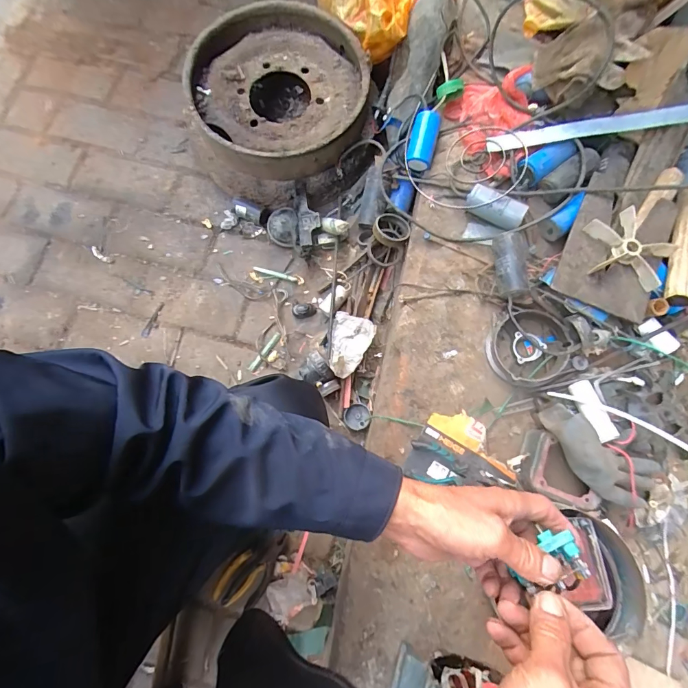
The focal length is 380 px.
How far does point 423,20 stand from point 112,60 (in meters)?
0.942

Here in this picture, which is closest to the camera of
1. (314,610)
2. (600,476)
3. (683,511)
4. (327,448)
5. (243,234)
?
(327,448)

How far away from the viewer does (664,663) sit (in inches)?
22.14

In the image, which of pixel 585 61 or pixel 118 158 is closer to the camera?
pixel 585 61

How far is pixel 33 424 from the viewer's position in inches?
8.97

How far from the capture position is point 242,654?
22.06 inches

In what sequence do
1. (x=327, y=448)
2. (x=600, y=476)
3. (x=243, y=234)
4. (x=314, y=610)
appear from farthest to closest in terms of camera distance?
(x=243, y=234), (x=314, y=610), (x=600, y=476), (x=327, y=448)

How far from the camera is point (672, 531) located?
0.596 meters

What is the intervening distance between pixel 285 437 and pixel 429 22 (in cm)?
86.4

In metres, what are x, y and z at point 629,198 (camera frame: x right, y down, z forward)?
(0.505, -0.258, 0.667)

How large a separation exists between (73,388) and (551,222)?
0.732m

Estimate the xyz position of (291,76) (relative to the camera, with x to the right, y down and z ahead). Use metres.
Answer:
(-0.130, -0.667, 0.954)

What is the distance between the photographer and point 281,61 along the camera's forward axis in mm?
923

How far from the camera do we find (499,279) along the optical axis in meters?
0.660

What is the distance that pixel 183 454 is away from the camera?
29.7 centimetres

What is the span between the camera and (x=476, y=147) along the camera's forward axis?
74.0 cm

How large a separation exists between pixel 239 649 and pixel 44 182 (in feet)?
3.858

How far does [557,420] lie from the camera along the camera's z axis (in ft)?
1.904

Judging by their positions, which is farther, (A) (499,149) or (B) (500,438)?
(A) (499,149)

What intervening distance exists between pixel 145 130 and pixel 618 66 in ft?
3.576

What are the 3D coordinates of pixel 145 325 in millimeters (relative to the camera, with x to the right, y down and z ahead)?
(-462, -44, 896)

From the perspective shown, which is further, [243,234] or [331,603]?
[243,234]

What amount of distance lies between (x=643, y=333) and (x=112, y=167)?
1.273 metres
